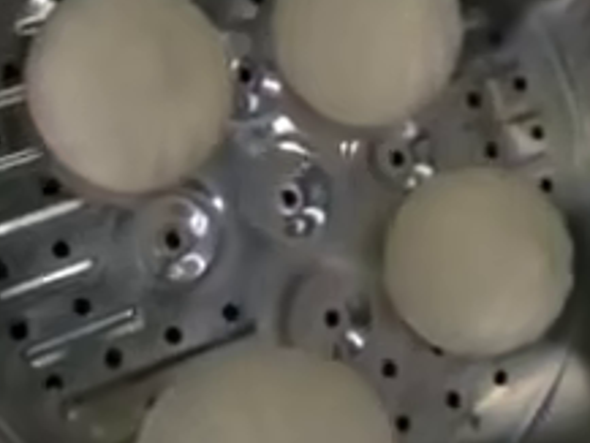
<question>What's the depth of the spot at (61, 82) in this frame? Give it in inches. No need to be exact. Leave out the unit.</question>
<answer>13</answer>
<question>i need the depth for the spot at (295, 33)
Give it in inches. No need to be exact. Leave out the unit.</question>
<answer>14</answer>
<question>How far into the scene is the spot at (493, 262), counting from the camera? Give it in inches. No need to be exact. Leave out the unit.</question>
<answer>14</answer>
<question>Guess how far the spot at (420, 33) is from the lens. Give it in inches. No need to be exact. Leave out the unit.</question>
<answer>14</answer>
